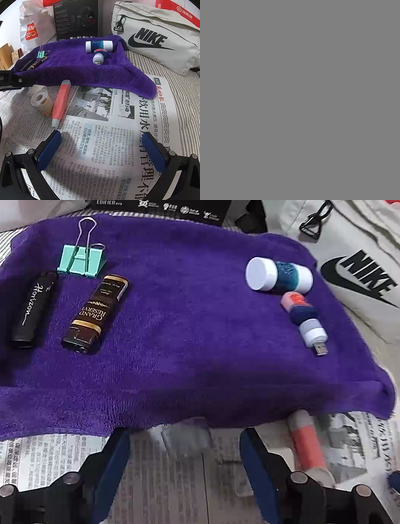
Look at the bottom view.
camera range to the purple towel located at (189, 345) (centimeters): 17.1
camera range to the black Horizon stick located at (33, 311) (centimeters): 13.7
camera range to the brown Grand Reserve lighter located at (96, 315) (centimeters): 15.0
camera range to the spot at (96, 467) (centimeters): 7.6
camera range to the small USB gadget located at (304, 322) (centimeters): 20.7
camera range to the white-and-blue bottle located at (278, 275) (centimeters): 21.8
